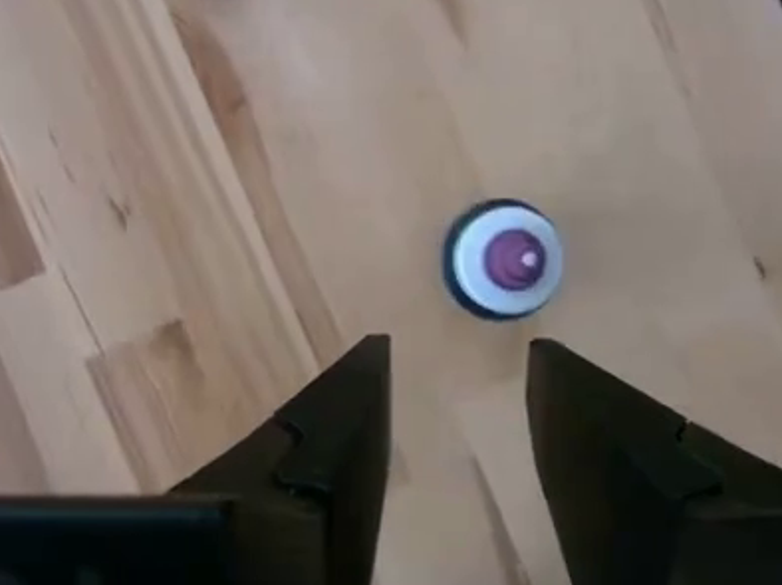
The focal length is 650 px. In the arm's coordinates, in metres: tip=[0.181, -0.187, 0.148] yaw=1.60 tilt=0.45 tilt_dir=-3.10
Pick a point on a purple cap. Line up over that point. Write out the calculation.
Purple cap: pixel (515, 254)
Where the gripper would land: (441, 343)
Gap right in the picture ≈ 0.014 m
Gap up in the picture ≈ 0.025 m
Picture right, in the arm's axes = (cos(yaw), sin(yaw)) = (cos(1.60), sin(1.60)) = (-0.029, 1.000)
Picture up, in the arm's axes = (-sin(yaw), cos(yaw)) = (-1.000, -0.029)
Move = gap right × picture right + gap up × picture up = 0.014 × (-0.029, 1.000) + 0.025 × (-1.000, -0.029) = (-0.025, 0.013) m
Target = tip + move = (0.181, -0.187) + (-0.025, 0.013) = (0.156, -0.174) m
Distance to move = √((-0.025)² + 0.013²) = 0.028 m
Lined up to begin with (within 0.02 m)? 0.028 ≥ 0.02, so no
